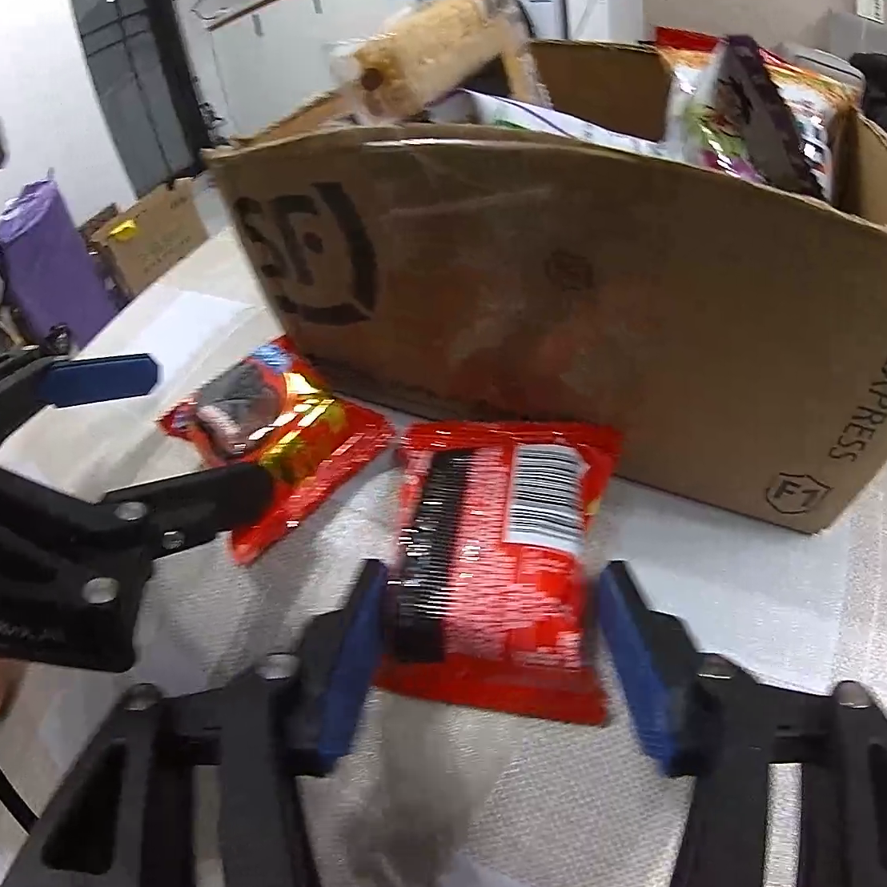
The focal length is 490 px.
What gripper opening do I need for the red noodle-snack bag near (487, 616), in cm?
Answer: 4.4 centimetres
What's the depth to the red noodle-snack bag near (487, 616), in cm?
Answer: 10.5 centimetres
